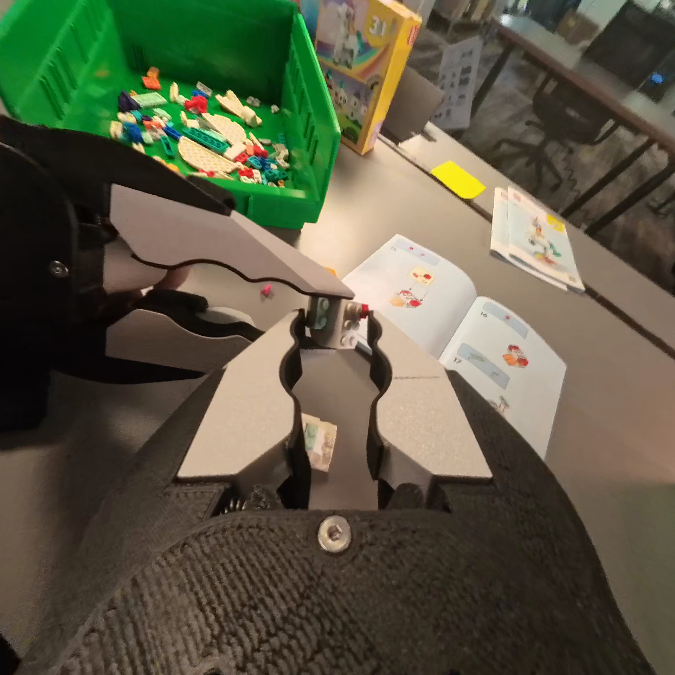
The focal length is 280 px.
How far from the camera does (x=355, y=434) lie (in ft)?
0.716

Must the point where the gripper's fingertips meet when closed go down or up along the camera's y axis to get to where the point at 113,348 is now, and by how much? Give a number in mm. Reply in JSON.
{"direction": "down", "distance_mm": 18}

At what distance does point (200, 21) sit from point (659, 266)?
3.559 m

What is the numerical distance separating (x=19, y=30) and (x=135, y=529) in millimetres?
311

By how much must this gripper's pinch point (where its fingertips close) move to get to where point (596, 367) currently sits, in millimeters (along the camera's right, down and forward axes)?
(311, 50, 187)

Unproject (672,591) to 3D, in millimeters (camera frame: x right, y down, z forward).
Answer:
(271, 206, 229)

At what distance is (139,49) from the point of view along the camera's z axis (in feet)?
1.124

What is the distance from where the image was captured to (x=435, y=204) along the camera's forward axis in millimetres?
414

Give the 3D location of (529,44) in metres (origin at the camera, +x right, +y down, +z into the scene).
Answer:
(1.034, -1.579, 1.524)

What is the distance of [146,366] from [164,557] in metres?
0.100

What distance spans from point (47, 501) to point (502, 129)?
12.893 ft

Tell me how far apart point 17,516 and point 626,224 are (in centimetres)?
396.6

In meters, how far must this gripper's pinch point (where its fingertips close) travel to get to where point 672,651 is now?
0.348

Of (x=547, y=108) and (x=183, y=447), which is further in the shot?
(x=547, y=108)

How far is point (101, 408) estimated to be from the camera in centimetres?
18.0

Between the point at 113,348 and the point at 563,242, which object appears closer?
the point at 113,348

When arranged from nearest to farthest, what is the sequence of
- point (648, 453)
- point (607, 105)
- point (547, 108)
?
1. point (648, 453)
2. point (607, 105)
3. point (547, 108)

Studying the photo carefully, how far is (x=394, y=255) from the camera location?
32.5 cm

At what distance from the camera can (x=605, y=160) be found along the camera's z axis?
3.437 meters

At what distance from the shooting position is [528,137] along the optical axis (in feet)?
9.734

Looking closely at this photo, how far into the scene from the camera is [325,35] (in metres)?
0.346

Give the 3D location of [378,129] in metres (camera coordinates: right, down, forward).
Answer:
(0.059, -0.302, 0.411)

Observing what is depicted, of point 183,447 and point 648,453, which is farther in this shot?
point 648,453

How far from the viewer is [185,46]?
349 millimetres

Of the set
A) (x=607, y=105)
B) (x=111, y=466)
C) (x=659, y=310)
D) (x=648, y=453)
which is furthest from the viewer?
(x=607, y=105)

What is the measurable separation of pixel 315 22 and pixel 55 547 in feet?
1.778

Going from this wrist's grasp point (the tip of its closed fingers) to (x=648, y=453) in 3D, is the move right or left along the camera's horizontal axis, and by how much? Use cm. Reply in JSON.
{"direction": "right", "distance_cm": 32.5}
